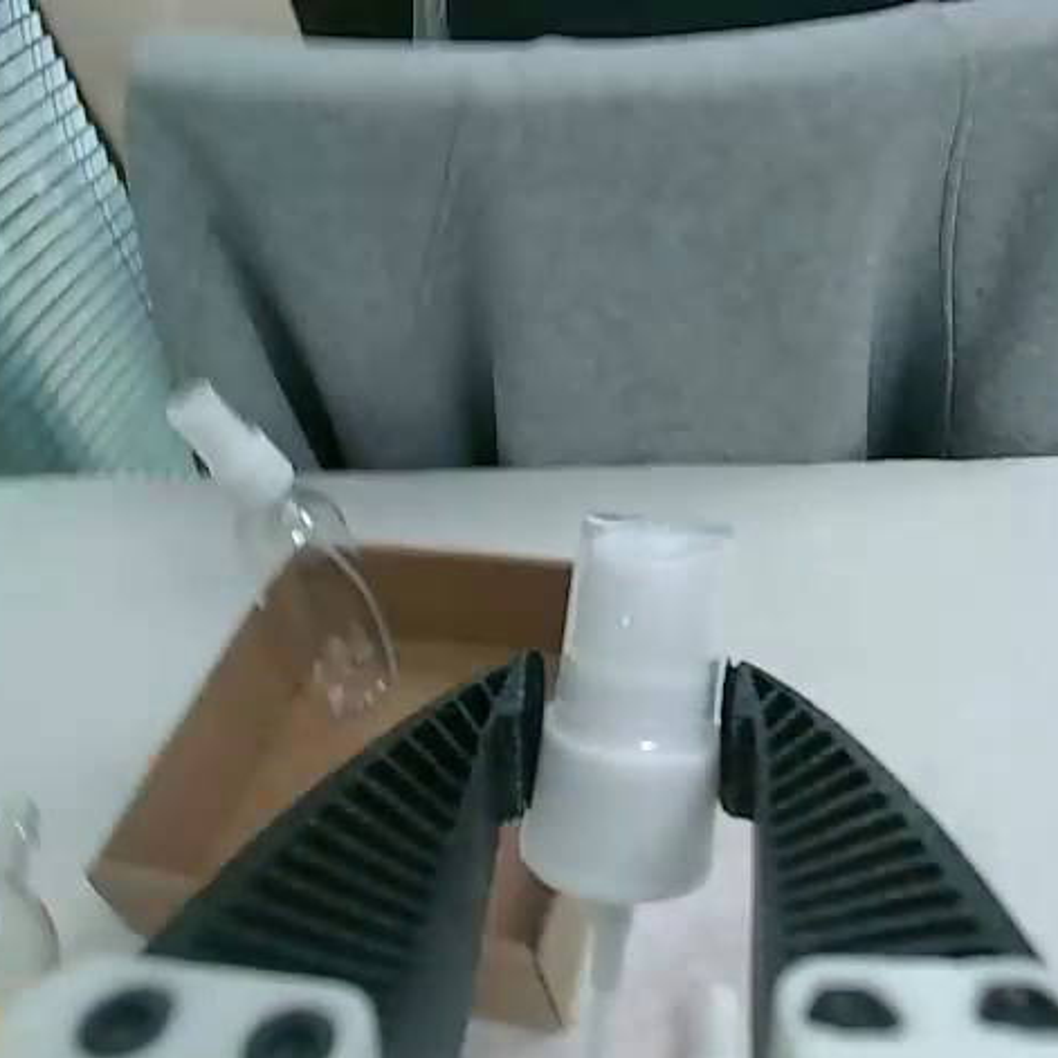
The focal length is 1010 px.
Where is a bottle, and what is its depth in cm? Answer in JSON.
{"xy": [293, 533], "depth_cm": 35.8}
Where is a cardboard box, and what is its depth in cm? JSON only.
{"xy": [259, 740], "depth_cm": 39.1}
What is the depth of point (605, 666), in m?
0.12
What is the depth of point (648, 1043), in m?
0.32
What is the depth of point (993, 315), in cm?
45.0
